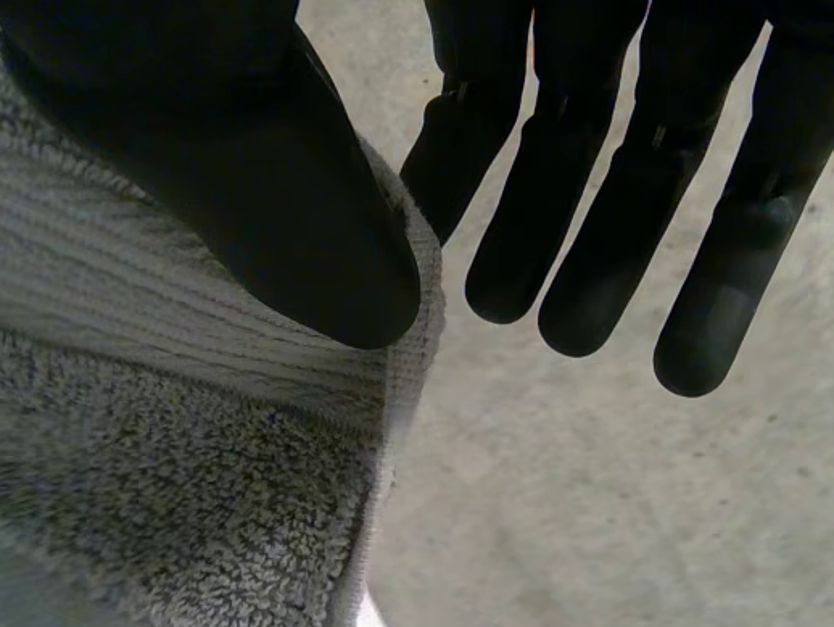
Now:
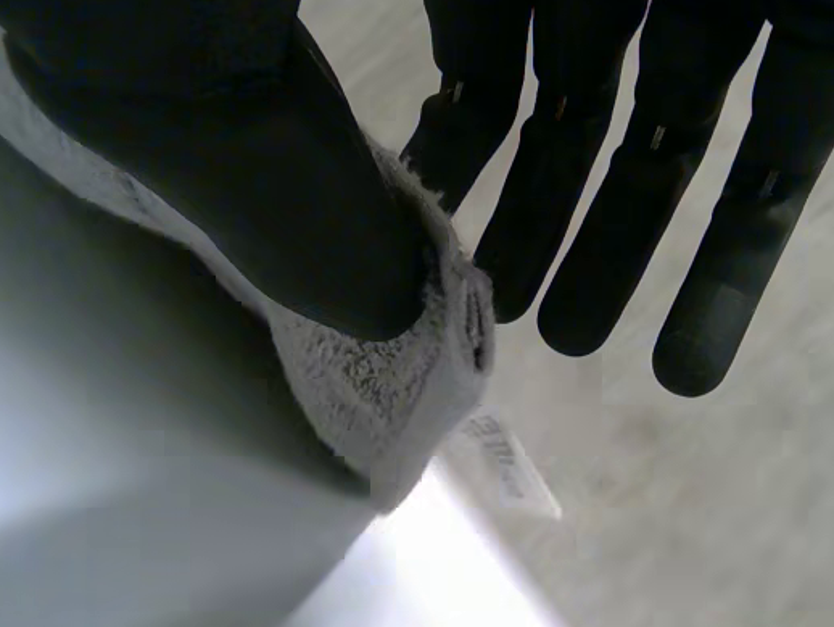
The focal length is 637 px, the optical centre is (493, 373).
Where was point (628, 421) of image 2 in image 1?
[530, 592]
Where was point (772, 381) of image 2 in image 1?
[647, 581]
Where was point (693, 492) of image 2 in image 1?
out of view
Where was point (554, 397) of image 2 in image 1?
[475, 561]
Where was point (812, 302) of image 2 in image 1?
[687, 524]
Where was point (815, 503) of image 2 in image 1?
out of view
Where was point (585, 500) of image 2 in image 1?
out of view
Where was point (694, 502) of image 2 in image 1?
out of view
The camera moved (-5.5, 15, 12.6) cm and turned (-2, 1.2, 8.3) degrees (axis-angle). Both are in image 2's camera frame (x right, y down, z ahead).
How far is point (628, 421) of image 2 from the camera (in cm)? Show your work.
Same point in image 1: (530, 592)
Lens distortion: small
Corrected for the turn = (530, 592) rotated by (2, -1.2, -8.3) degrees = (546, 561)
Parallax in y = 561 − 421 = 140 px
Pixels from centre = 561 − 373 = 188 px
Depth = (focal length × move down − pixels from centre × move ahead) / parallax = (637 × 15 − 188 × 12.6) / 140 = (9555 − 2368.8) / 140 = 7186.2 / 140 = 51.3 cm
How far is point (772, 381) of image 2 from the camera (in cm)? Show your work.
Same point in image 1: (647, 581)
Lens distortion: small
Corrected for the turn = (647, 581) rotated by (2, -1.2, -8.3) degrees = (658, 533)
Parallax in y = 533 − 381 = 152 px
Pixels from centre = 533 − 373 = 160 px
Depth = (focal length × move down − pixels from centre × move ahead) / parallax = (637 × 15 − 160 × 12.6) / 152 = (9555 − 2016) / 152 = 7539 / 152 = 49.6 cm
